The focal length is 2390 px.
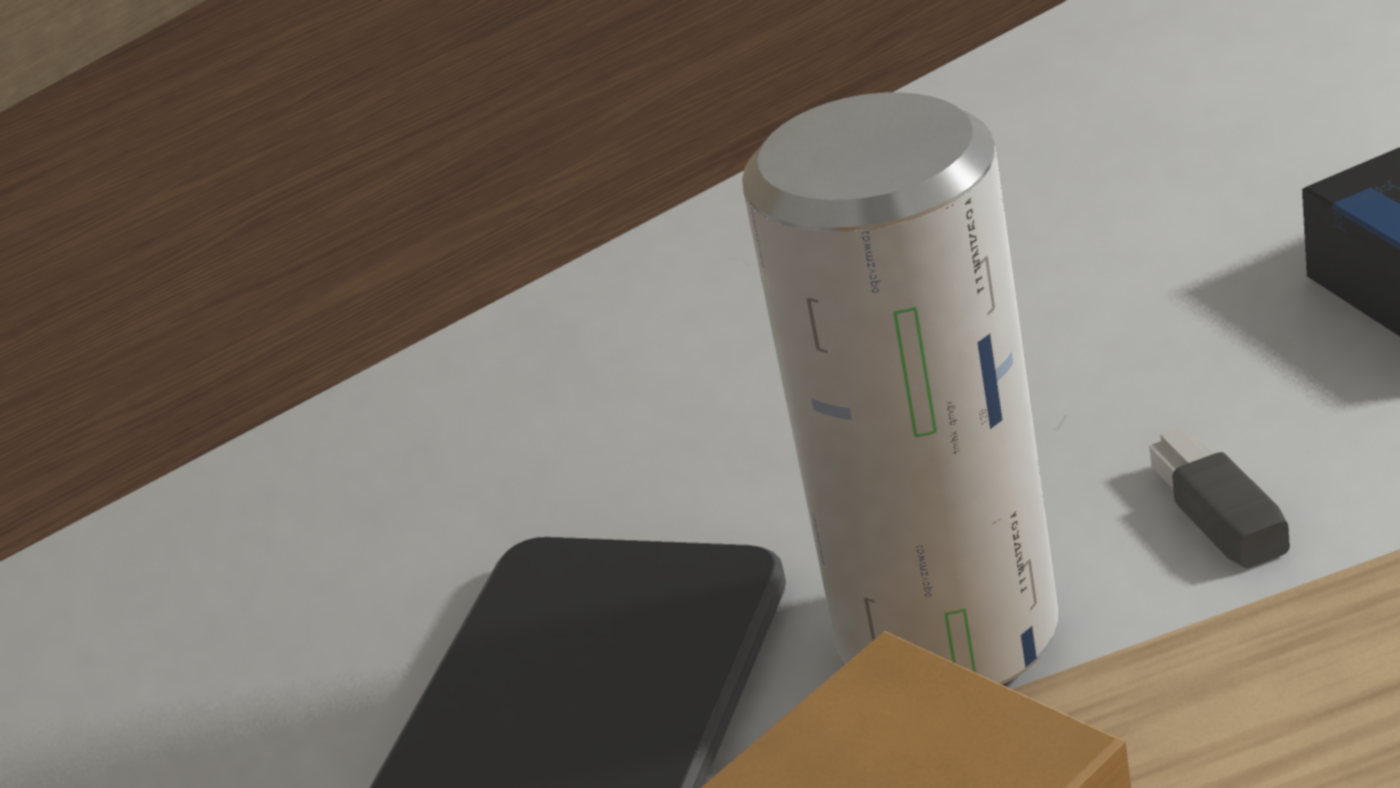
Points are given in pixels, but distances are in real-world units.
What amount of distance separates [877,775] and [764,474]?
0.620 feet

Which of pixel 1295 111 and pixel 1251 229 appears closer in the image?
pixel 1251 229

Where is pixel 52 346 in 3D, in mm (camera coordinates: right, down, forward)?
(-672, -49, 2477)

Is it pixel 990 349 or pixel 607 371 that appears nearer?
pixel 990 349

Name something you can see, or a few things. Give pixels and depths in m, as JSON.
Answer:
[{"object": "plug", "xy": [1221, 499], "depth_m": 0.575}]

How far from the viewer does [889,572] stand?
526 millimetres

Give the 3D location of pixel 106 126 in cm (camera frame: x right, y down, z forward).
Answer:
(-72.3, -32.6, 291.1)

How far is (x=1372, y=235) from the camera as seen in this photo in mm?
629

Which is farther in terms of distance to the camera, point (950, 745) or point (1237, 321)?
point (1237, 321)

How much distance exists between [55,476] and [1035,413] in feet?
5.81

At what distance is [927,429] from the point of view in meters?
0.50

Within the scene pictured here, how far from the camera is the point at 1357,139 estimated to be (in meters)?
0.73

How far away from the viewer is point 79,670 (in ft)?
2.05

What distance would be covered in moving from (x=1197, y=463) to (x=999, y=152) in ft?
0.65

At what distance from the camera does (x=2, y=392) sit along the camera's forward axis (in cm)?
241.7

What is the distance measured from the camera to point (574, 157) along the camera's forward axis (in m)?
2.61

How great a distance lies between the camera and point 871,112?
506 mm

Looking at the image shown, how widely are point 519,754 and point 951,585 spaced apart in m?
0.11
